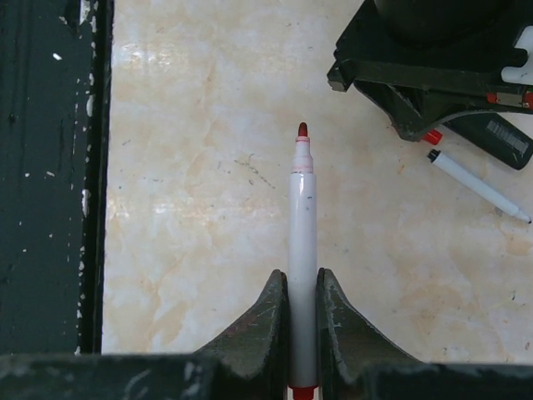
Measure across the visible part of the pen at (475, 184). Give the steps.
Actual span ≈ 8.4 cm
Edges: (430, 153), (529, 222)
Span in pixels = sqrt((529 - 430)^2 + (222 - 153)^2) = 121 px
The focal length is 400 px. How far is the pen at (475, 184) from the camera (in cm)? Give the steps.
Distance from the camera = focal length * actual span / span in pixels = 400 * 8.4 / 121 = 27.8 cm
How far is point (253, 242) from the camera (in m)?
0.262
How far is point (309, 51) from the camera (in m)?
0.277
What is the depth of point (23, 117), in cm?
25.4
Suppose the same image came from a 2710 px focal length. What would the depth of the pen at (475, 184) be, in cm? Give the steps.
Distance from the camera = focal length * actual span / span in pixels = 2710 * 8.4 / 121 = 188.1 cm
